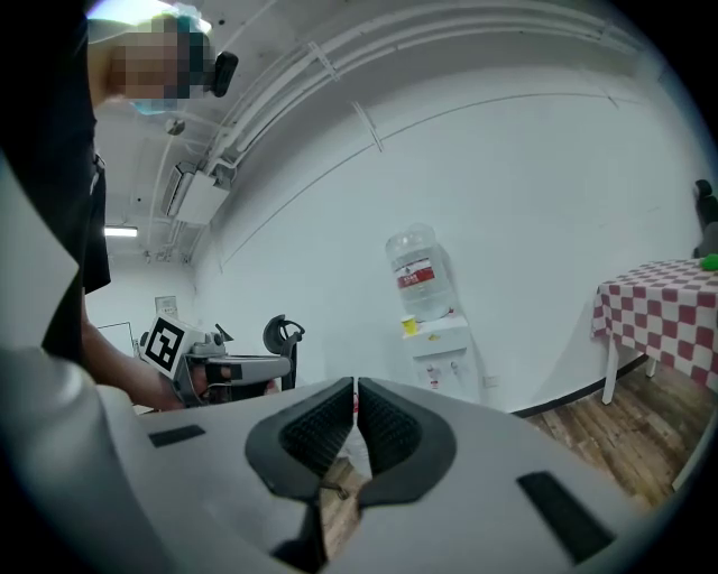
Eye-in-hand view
nearer the camera, pixel 303,353 or pixel 229,288: pixel 303,353
camera-to-pixel 318,339 distance (m): 1.35
measured depth of pixel 295,265 (m): 1.40
camera-to-pixel 371,304 distance (m): 1.12
pixel 378,388 camera distance (m): 0.09
camera-to-pixel 436,382 distance (m): 0.72
